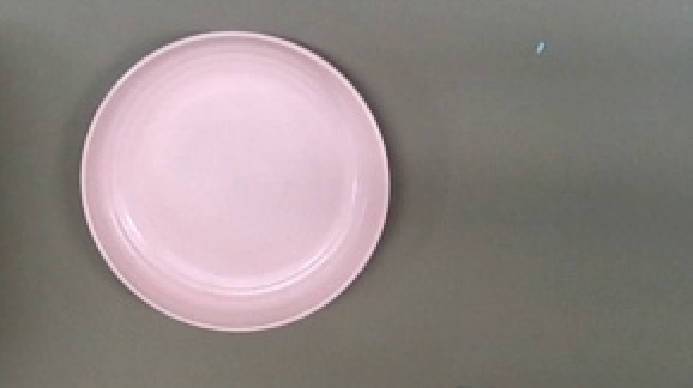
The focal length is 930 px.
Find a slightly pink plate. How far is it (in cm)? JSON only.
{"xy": [236, 156], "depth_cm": 61.4}
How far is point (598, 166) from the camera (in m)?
0.600
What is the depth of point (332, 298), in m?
0.608
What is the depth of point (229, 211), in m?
0.619
